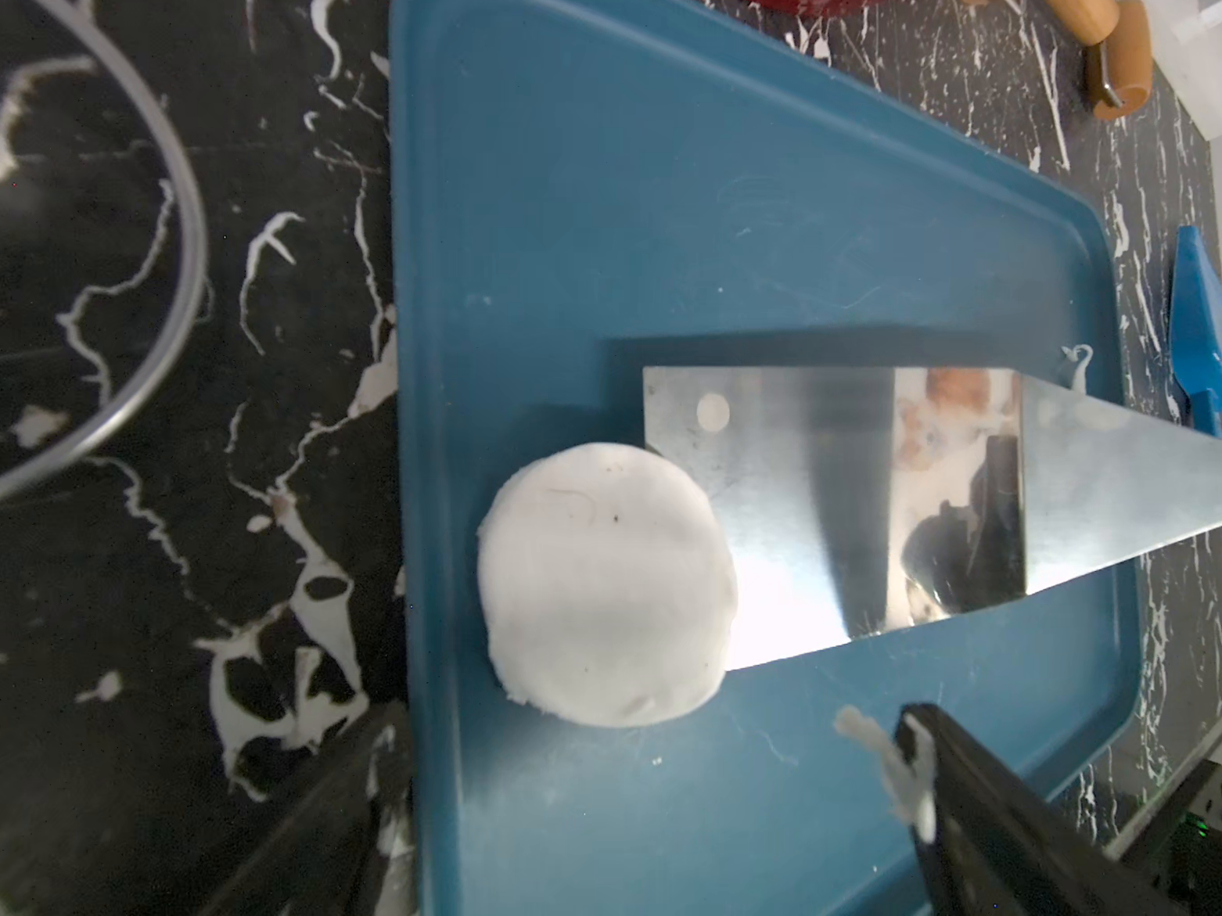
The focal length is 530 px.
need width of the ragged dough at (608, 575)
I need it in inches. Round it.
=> about 2 in
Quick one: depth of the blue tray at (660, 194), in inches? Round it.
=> about 6 in
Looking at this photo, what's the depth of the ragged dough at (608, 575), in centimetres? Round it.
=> about 11 cm
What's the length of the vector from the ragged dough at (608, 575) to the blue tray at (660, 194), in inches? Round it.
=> about 4 in
